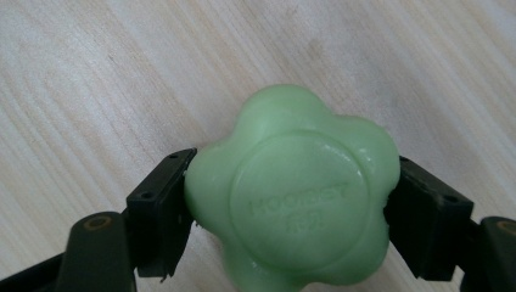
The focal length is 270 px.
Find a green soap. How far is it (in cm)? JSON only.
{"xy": [291, 184], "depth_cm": 6.1}
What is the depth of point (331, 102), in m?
0.106
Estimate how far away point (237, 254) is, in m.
0.067
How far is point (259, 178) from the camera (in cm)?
6.2
